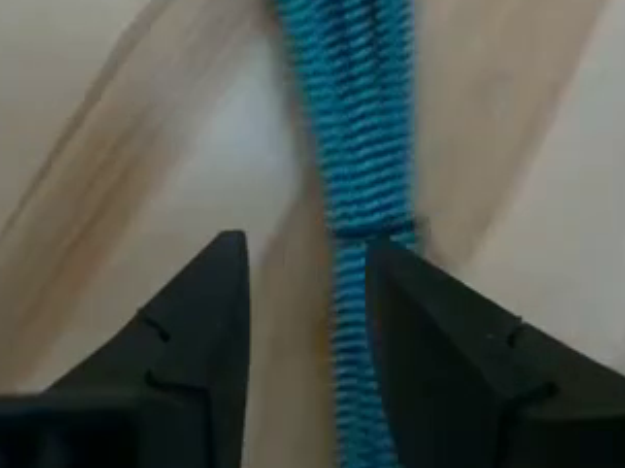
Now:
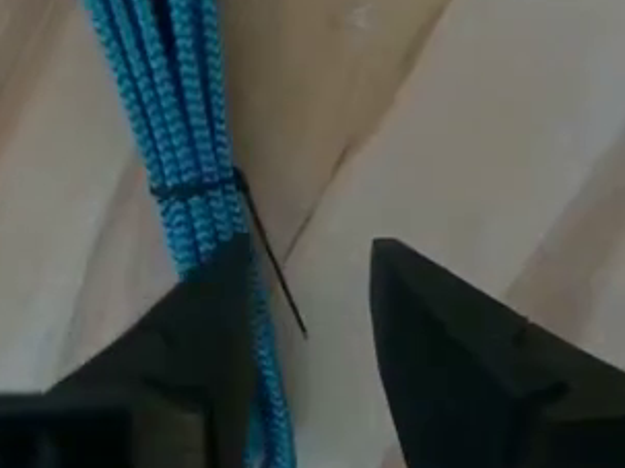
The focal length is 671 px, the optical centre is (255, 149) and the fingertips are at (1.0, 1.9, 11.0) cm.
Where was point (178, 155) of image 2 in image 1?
[364, 195]
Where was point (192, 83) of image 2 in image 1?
[388, 120]
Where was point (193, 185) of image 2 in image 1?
[376, 228]
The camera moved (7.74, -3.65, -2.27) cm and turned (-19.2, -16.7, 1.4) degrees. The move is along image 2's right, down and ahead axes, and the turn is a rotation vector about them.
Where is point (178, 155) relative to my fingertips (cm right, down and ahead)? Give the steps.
Same point in image 1: (364, 195)
Lens distortion: small
Corrected for the turn = (364, 195) rotated by (19.2, 16.7, -1.4) degrees = (590, -49)
Disparity in x = 590 - 178 = 412 px
Pixels from centre = 590 - 255 = 335 px
Depth = (focal length × move right - pixels from centre × move ahead) / disparity = (671 × 7.74 - 335 × (-2.27)) / 412 = (5193.54 - (-760.45)) / 412 = 5953.99 / 412 = 14.5 cm
Right of the camera = (x - centre x) × depth / focal length = (178 - 255) × 14.5 / 671 = -1.7 cm
Down from the camera = (y - centre y) × depth / focal length = (155 - 149) × 14.5 / 671 = 0.1 cm
From the fingertips = (right, down, depth) - fingertips = (-1.7, 0.1, 14.5) - (1.0, 1.9, 11.0) = (-2.7, -1.8, 3.5) cm
Would closing now pinch that exact spot? no
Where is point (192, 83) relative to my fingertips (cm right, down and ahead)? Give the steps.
Same point in image 1: (388, 120)
Lens distortion: small
Corrected for the turn = (388, 120) rotated by (19.2, 16.7, -1.4) degrees = (630, -144)
Disparity in x = 630 - 192 = 438 px
Pixels from centre = 630 - 255 = 375 px
Depth = (focal length × move right - pixels from centre × move ahead) / disparity = (671 × 7.74 - 375 × (-2.27)) / 438 = (5193.54 - (-851.25)) / 438 = 6044.79 / 438 = 13.8 cm
Right of the camera = (x - centre x) × depth / focal length = (192 - 255) × 13.8 / 671 = -1.3 cm
Down from the camera = (y - centre y) × depth / focal length = (83 - 149) × 13.8 / 671 = -1.4 cm
From the fingertips = (right, down, depth) - fingertips = (-1.3, -1.4, 13.8) - (1.0, 1.9, 11.0) = (-2.3, -3.3, 2.8) cm
Would closing now pinch that exact spot? no
